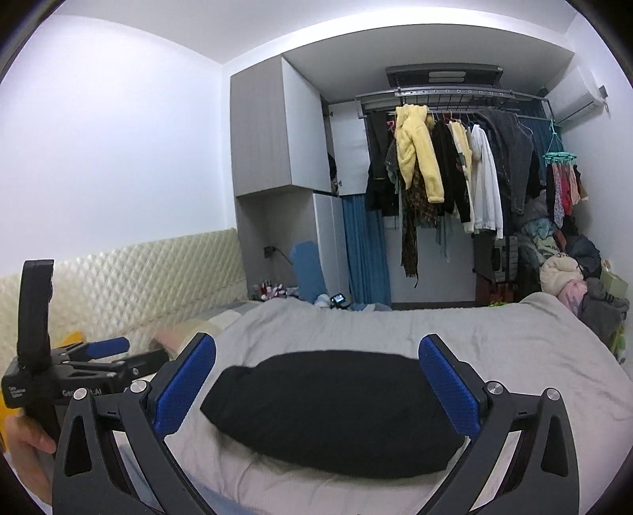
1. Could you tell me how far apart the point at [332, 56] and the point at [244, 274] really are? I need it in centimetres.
178.1
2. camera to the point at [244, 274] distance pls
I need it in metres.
1.612
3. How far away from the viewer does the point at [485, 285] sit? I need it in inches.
72.7
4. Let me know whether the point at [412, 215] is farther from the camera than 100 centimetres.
yes
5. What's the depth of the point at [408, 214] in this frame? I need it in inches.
63.0
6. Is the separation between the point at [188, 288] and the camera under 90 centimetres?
no
